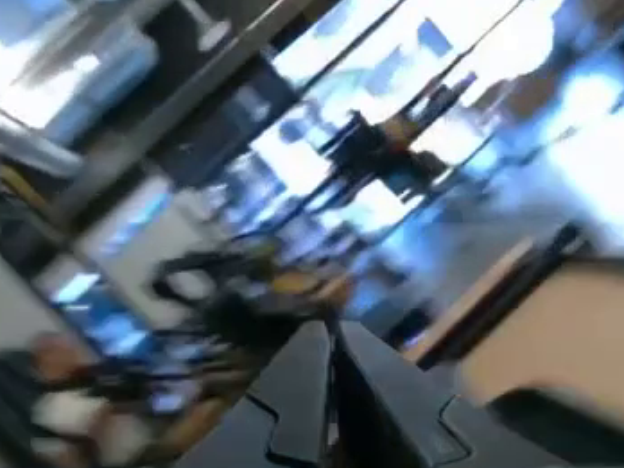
| camera-to-spot at x=485, y=433 distance (centimetres) | 7 |
| measured depth of the spot at x=619, y=94 (centimetres) | 346 |
| depth of the spot at x=133, y=131 (centimetres) | 323 |
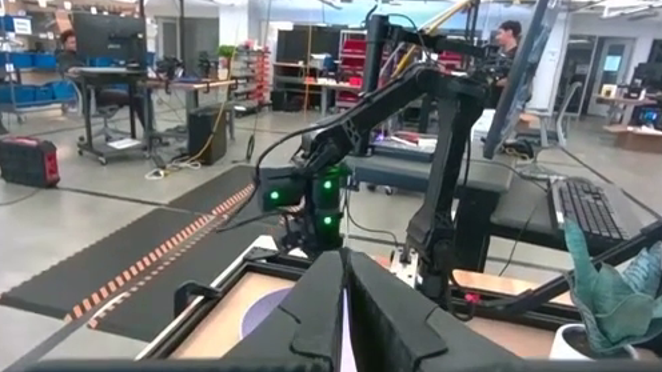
| camera-to-spot at x=215, y=266 distance (centimetres) | 227 |
| measured depth of the spot at x=549, y=71 (centimetres) | 482 |
| depth of the spot at x=441, y=147 (centimetres) | 73 |
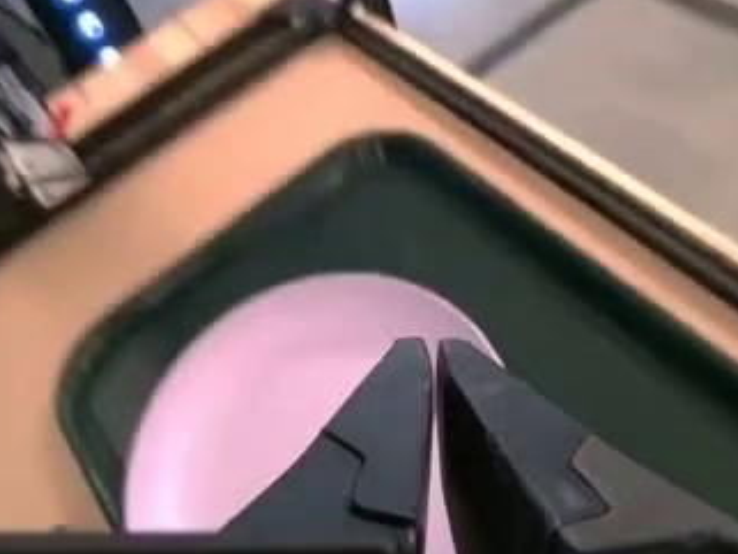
| camera-to-spot at x=224, y=51 distance (centimetres) | 80 |
| measured depth of the spot at x=175, y=352 (centimetres) | 59 |
| depth of the spot at x=300, y=302 (centimetres) | 54 |
